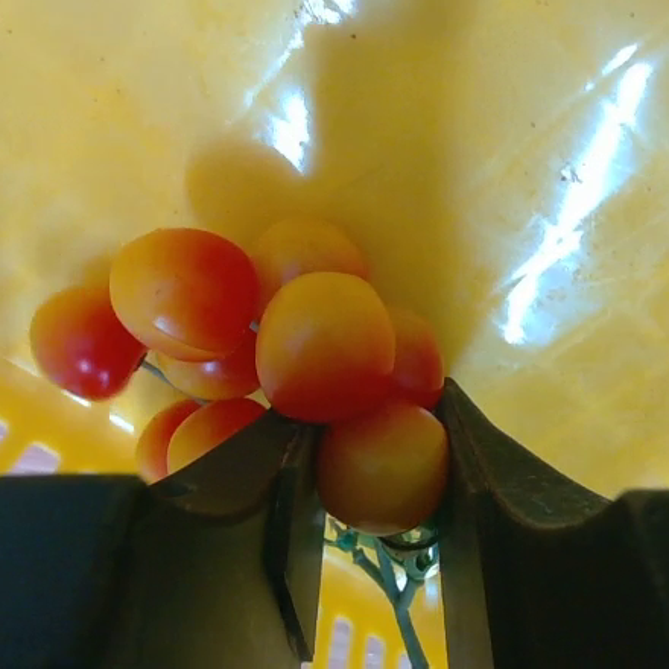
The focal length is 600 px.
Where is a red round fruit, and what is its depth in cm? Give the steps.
Pixel: (84, 350)
Edge pixels: (52, 296), (114, 393)
Span in pixels = √((114 - 52)² + (393 - 296)²) = 115 px
Actual span ≈ 2.4 cm
Depth = focal length · actual span / span in pixels = 600 · 2.4 / 115 = 12.5 cm
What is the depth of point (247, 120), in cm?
11.7
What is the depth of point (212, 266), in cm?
10.7
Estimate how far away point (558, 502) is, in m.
0.071
